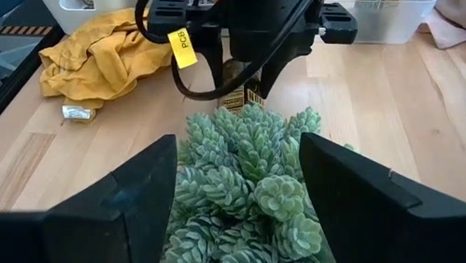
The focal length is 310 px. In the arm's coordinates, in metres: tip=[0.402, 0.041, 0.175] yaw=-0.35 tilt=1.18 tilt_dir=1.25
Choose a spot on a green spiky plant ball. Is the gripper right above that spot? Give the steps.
Green spiky plant ball: pixel (244, 220)
Going straight down, the gripper lands at: (237, 211)
Gap right in the picture: about 0.003 m
Gap up in the picture: about -0.001 m
Picture right, in the arm's axes = (cos(yaw), sin(yaw)) = (cos(-0.35), sin(-0.35)) = (0.939, -0.343)
Picture up, in the arm's axes = (-sin(yaw), cos(yaw)) = (0.343, 0.939)
Move = gap right * picture right + gap up * picture up = 0.003 * (0.939, -0.343) + (-0.001) * (0.343, 0.939) = (0.002, -0.002) m
Target = tip + move = (0.402, 0.041) + (0.002, -0.002) = (0.404, 0.039) m
Length of the move = sqrt(0.002^2 + (-0.002)^2) = 0.003 m
Lined up (within 0.02 m)? 0.003 < 0.02, so yes
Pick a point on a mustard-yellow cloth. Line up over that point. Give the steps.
Mustard-yellow cloth: pixel (97, 63)
Going straight down, the gripper lands at: (237, 211)
Gap right in the picture: about -0.148 m
Gap up in the picture: about 0.219 m
Picture right, in the arm's axes = (cos(yaw), sin(yaw)) = (cos(-0.35), sin(-0.35)) = (0.939, -0.343)
Picture up, in the arm's axes = (-sin(yaw), cos(yaw)) = (0.343, 0.939)
Move = gap right * picture right + gap up * picture up = -0.148 * (0.939, -0.343) + 0.219 * (0.343, 0.939) = (-0.064, 0.256) m
Target = tip + move = (0.402, 0.041) + (-0.064, 0.256) = (0.338, 0.297) m
Length of the move = sqrt((-0.064)^2 + 0.256^2) = 0.264 m
Lined up before the move (within 0.02 m)? 0.264 >= 0.02, so no
